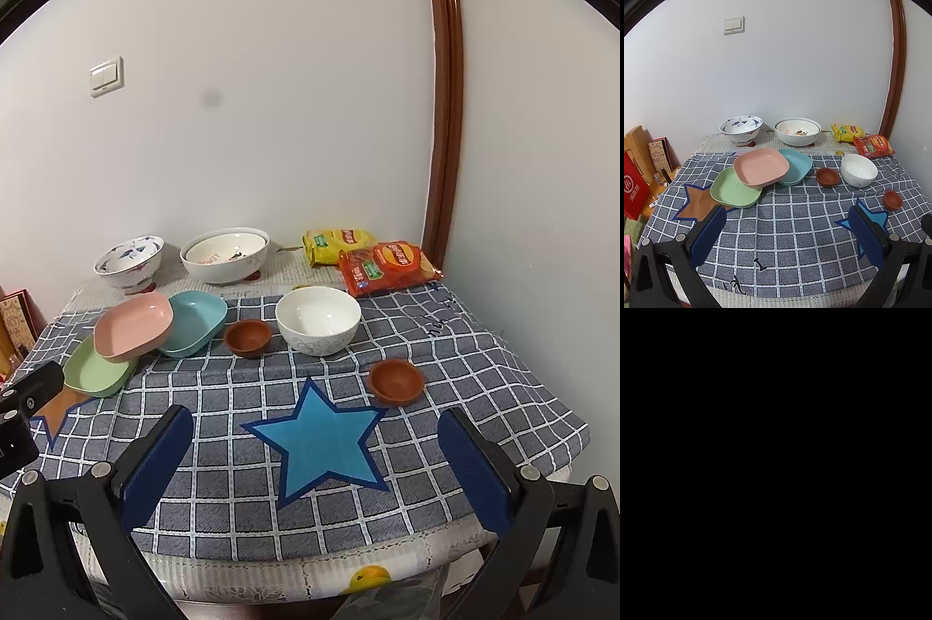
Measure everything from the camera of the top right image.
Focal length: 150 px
Q: Could you tell me the width of the small brown bowl at (827, 177) in centimetres? A rough figure will do. Answer in JSON.
A: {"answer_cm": 7}
Q: I want to know how far the pink plate at (762, 167) is from the camera. Give it in centimetres. A rough figure will do. Answer in JSON.
A: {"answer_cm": 42}
Q: Which is the more distant of the blue plate at (798, 166) and the checked cloth at (790, 225)? Answer in JSON.
A: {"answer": "blue plate"}
Q: Say the depth of the large white bowl at (797, 131). Give it in centimetres. A rough figure will do. Answer in JSON.
A: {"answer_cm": 65}
